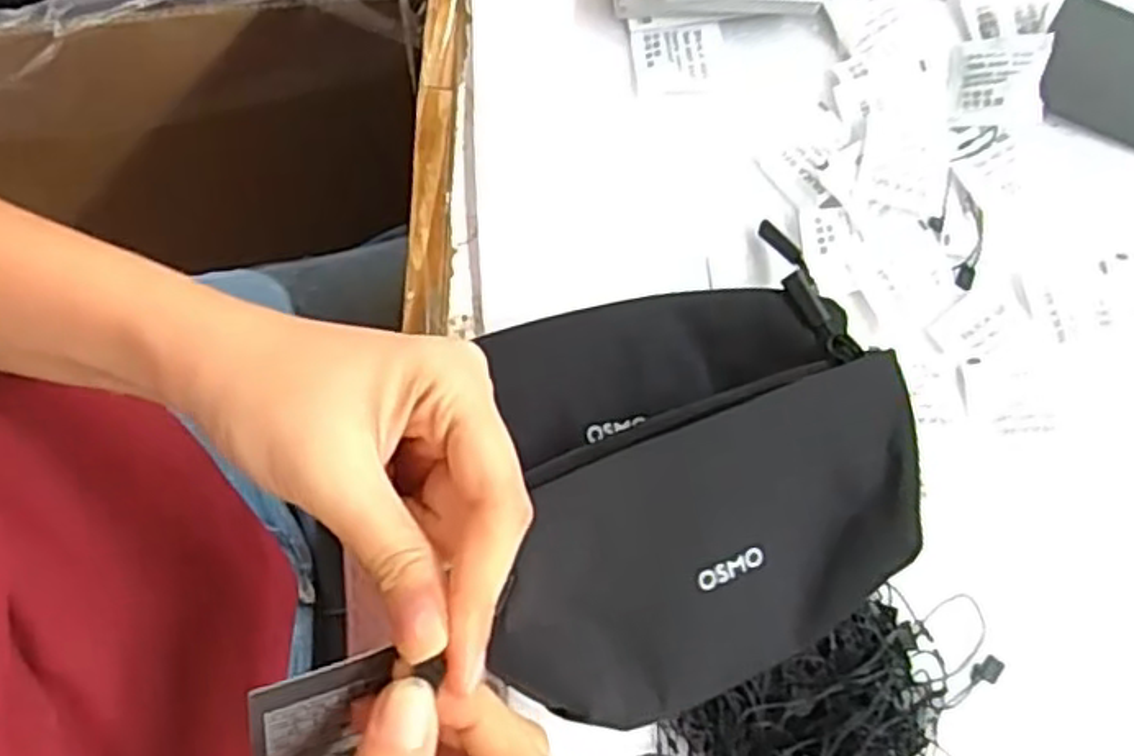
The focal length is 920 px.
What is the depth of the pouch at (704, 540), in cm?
32.7
